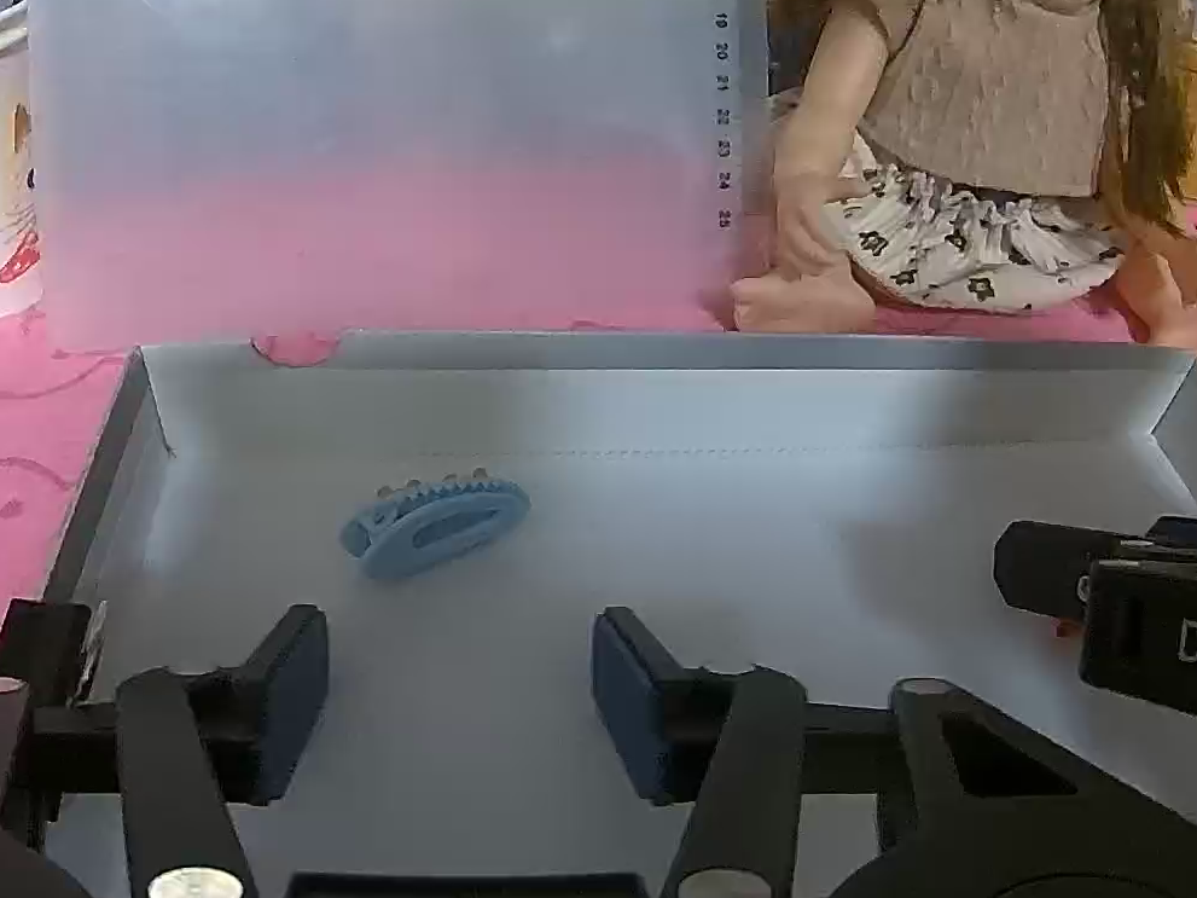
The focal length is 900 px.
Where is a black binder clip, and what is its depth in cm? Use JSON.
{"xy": [50, 637], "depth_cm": 13.3}
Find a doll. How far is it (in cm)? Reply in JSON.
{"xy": [992, 51], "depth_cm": 23.8}
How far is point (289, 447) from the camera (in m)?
0.21
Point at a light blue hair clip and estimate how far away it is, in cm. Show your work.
Location: (433, 525)
Opposite edges: (349, 554), (517, 484)
Span in the image = sqrt((517 - 349)**2 + (554 - 484)**2) = 182 px
True span ~ 3.8 cm
Depth = focal length * true span / span in the image = 900 * 3.8 / 182 = 18.8 cm
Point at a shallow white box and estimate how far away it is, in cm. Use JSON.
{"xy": [666, 359], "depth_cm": 20.1}
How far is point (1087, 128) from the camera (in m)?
0.24
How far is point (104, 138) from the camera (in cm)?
23.2
